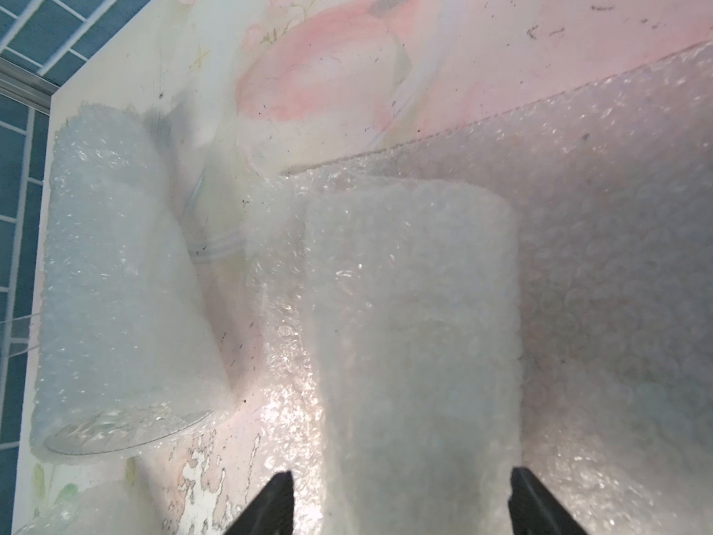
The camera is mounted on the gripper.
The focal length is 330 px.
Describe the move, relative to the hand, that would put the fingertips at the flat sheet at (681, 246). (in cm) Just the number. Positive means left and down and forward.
[-11.5, -4.6, 6.4]
